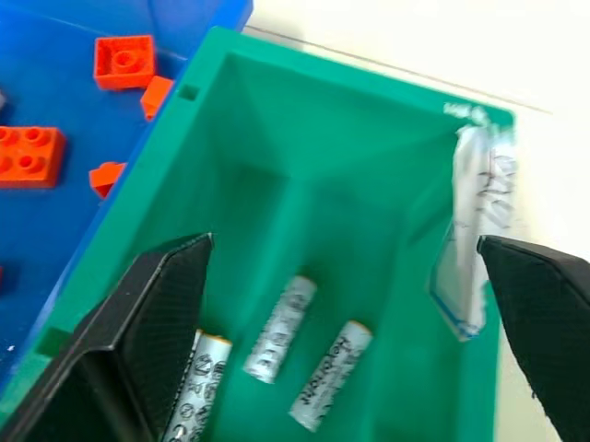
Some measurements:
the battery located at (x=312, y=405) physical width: 1.4 centimeters
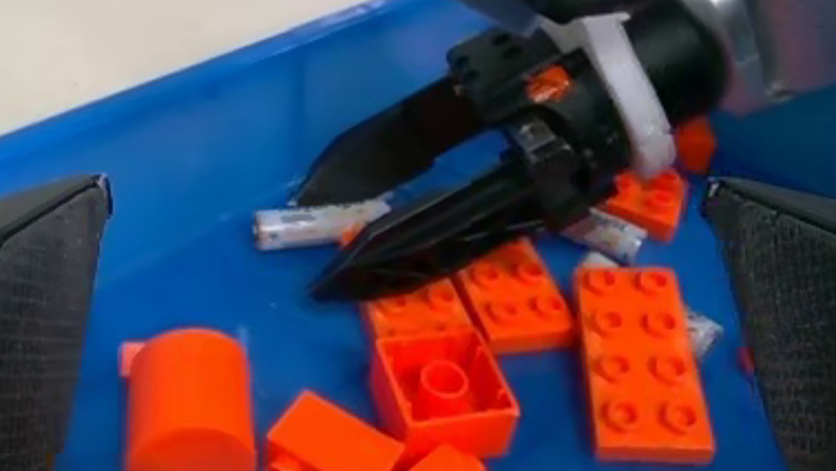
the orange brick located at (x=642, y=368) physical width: 3.2 centimeters
